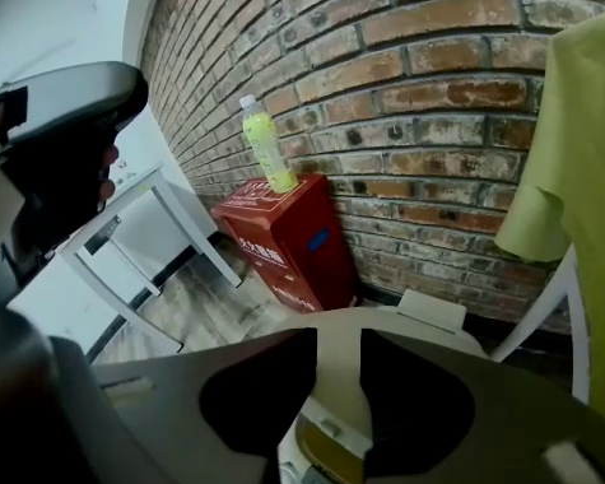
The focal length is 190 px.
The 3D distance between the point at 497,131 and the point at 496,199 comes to 11.8cm.
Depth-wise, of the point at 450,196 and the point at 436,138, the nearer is the point at 436,138.
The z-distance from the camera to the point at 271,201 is 43.7cm.
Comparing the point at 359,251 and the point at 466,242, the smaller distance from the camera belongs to the point at 466,242.
